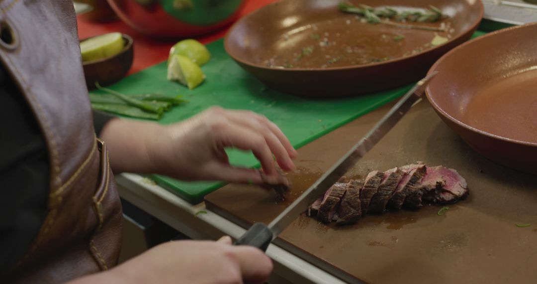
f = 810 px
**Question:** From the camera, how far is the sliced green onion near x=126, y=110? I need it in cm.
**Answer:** 99 cm.

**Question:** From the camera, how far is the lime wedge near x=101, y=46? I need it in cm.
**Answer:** 108 cm.

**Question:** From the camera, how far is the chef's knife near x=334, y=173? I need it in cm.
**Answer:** 72 cm.

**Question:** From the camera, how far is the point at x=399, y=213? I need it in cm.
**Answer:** 73 cm.

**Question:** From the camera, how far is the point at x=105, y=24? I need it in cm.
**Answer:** 138 cm.

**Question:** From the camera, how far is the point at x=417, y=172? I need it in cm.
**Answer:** 73 cm.

